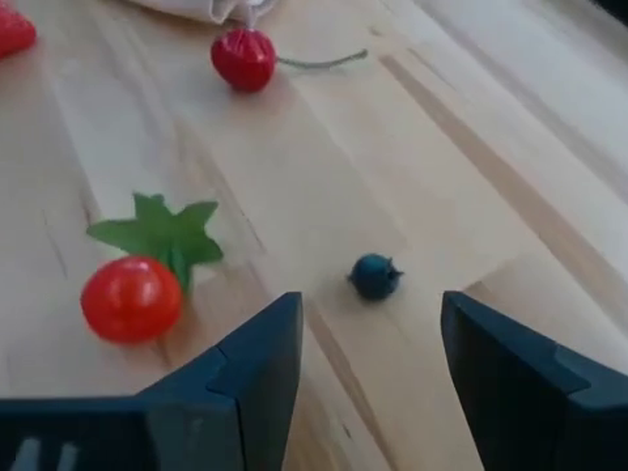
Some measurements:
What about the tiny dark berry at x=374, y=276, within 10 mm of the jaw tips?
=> Nope
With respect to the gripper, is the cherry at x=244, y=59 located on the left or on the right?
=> Left
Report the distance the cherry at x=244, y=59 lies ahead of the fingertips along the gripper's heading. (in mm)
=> Around 87 mm
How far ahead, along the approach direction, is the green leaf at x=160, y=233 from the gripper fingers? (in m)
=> Around 0.034 m
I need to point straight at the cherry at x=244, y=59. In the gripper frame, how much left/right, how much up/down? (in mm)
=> Left by 49 mm; up by 63 mm
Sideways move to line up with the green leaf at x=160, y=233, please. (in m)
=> Left by 0.069 m
